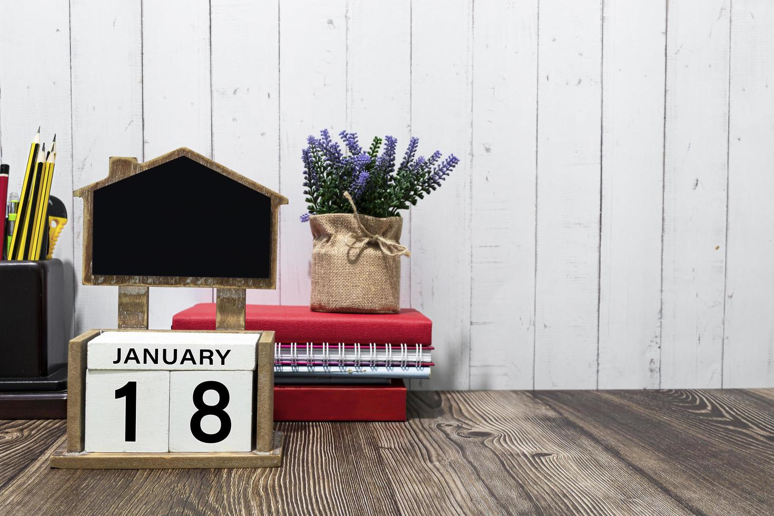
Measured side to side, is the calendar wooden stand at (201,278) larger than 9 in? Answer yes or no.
no
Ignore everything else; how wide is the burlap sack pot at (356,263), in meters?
approx. 0.076 m
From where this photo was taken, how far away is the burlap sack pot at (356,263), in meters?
approx. 0.619 m
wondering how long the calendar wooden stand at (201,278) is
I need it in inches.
approx. 8.0 in
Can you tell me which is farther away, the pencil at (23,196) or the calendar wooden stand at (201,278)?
the pencil
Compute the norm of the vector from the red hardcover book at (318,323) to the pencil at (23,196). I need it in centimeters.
approx. 24.2 cm
